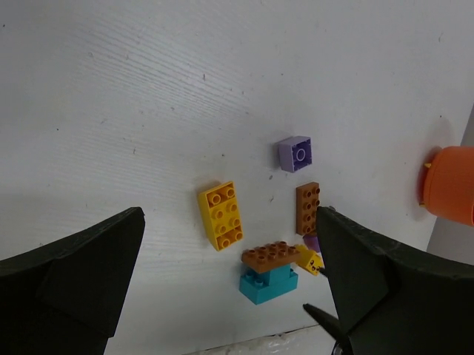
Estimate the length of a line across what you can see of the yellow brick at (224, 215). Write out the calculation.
True size ≈ 3.6 cm
Endpoints: (203, 221), (239, 212)
Size in pixels = √((239 - 203)² + (221 - 212)²) = 37 px
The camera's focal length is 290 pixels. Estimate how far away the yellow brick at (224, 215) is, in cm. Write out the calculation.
Distance = focal length × true size / size in pixels = 290 × 3.6 / 37 = 28.2 cm
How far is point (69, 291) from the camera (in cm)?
8.7
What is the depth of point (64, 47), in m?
0.19
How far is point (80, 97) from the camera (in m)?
0.20
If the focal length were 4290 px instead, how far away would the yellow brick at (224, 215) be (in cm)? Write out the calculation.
Distance = focal length × true size / size in pixels = 4290 × 3.6 / 37 = 417.4 cm
